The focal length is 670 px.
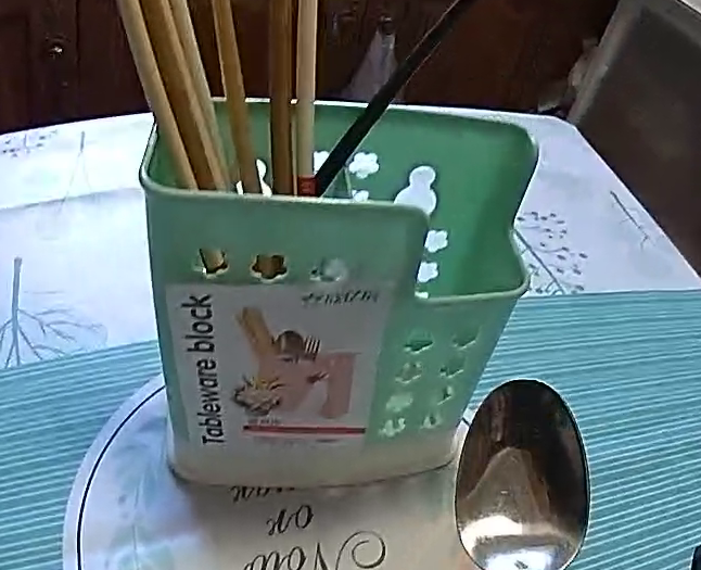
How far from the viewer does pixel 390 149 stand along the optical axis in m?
0.242

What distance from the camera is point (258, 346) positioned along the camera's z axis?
0.706 ft

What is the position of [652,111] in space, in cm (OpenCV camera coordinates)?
(40.1, -26.2, 85.2)

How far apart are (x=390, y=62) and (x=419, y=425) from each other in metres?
0.719

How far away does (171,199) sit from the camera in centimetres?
17.9

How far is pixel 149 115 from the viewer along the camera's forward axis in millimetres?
489

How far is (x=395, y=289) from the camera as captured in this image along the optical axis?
0.207 m

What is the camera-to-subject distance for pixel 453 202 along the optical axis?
254 mm

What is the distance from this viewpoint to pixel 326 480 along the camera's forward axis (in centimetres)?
27.3

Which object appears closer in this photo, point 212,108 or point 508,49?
point 212,108

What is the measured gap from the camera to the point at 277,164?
0.225 m

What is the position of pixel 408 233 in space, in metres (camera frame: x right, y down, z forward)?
(0.016, -0.015, 0.193)

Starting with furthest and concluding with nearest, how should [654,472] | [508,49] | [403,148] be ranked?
[508,49], [654,472], [403,148]

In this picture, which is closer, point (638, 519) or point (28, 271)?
point (638, 519)

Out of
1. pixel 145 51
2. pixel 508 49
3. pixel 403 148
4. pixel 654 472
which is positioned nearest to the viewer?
pixel 145 51

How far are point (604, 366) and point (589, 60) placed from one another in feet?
2.488

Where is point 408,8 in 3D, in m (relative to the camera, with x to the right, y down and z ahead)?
(0.057, -0.371, 0.837)

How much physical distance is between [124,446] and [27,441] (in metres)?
0.048

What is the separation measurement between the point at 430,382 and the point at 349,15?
2.277ft

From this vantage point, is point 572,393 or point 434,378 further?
point 572,393

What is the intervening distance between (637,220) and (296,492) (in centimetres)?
34.9

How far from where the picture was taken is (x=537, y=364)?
0.349 metres

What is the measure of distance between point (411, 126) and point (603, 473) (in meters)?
0.191
